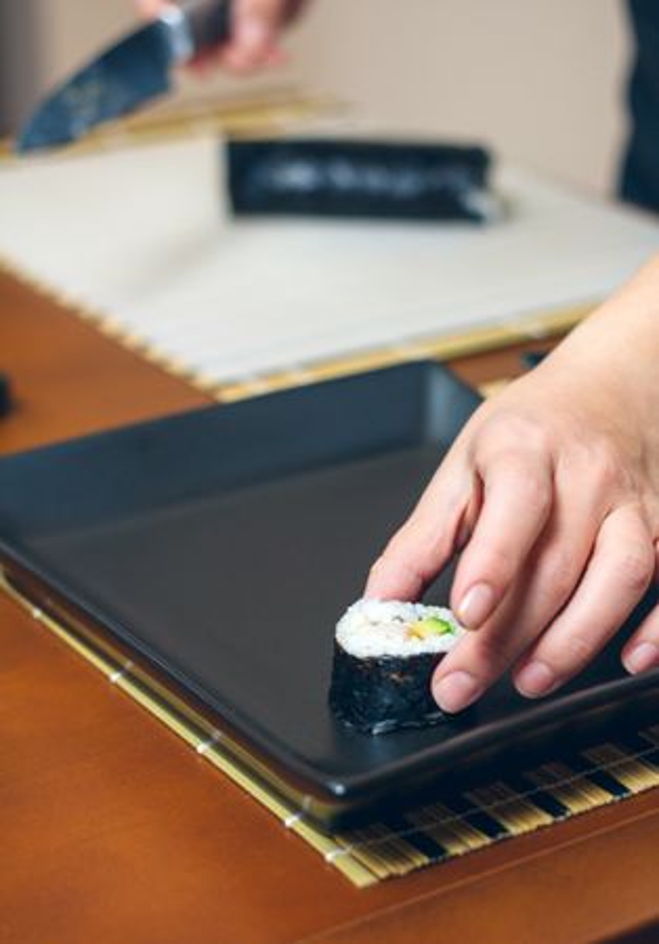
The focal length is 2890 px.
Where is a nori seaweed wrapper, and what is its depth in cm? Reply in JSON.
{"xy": [359, 179], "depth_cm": 171.6}
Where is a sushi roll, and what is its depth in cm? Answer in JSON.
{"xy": [389, 663], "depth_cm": 103.9}
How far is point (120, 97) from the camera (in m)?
1.649
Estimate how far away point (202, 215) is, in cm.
175.8
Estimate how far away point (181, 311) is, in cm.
156.8
